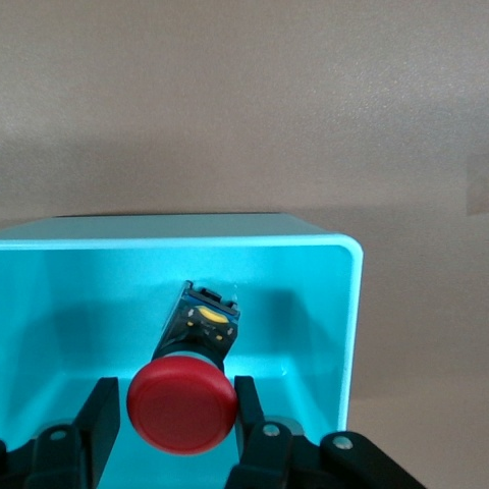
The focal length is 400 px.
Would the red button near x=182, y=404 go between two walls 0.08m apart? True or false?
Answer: true
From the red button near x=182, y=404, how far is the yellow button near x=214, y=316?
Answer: 0.044m
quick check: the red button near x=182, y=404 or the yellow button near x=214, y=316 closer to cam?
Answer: the red button
